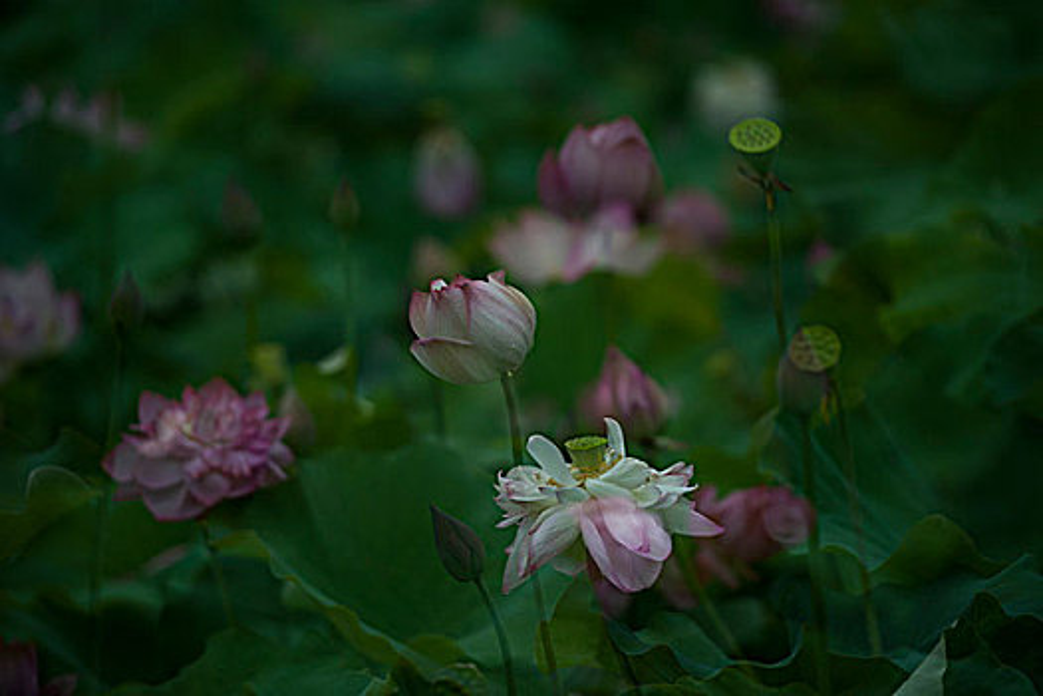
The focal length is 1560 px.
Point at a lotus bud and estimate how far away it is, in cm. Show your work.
Pixel: (471, 329)
Edges: (414, 331), (535, 325)
Size in the image = √((535 - 414)² + (331 - 325)²) = 121 px
Real size ≈ 10.6 cm
Distance = focal length · real size / size in the image = 1560 · 10.6 / 121 = 136.7 cm
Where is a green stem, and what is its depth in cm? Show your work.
Pixel: (859, 527)
Edges: (837, 384), (877, 655)
Size in the image = √((877 - 837)² + (655 - 384)²) = 274 px
Real size ≈ 25.5 cm
Distance = focal length · real size / size in the image = 1560 · 25.5 / 274 = 145.2 cm
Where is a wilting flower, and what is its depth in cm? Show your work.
Pixel: (596, 510)
Edges: (497, 504), (720, 527)
Size in the image = √((720 - 497)² + (527 - 504)²) = 224 px
Real size ≈ 18.5 cm
Distance = focal length · real size / size in the image = 1560 · 18.5 / 224 = 128.8 cm
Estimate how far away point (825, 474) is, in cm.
160.0
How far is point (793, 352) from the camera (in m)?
1.385
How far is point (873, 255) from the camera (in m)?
1.906
